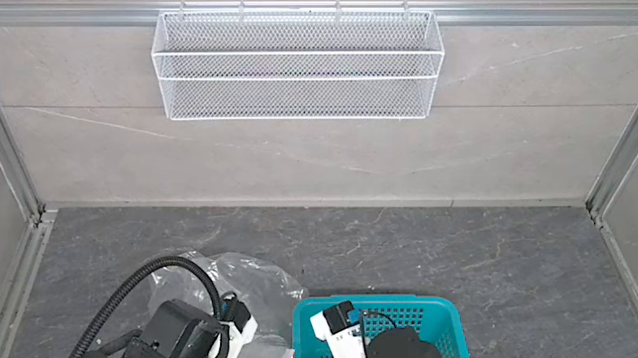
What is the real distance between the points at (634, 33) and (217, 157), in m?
0.764
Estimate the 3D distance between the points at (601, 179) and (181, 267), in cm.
100.0
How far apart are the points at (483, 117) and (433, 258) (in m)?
0.280
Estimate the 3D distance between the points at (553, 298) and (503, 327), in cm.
12.7
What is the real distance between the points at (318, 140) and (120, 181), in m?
0.419
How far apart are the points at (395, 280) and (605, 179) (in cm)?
50.2
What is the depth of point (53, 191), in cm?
123.1
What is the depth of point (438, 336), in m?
0.957
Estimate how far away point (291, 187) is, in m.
1.229
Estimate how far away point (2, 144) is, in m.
1.111
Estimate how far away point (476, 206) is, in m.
1.235
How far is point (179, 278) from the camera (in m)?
1.034
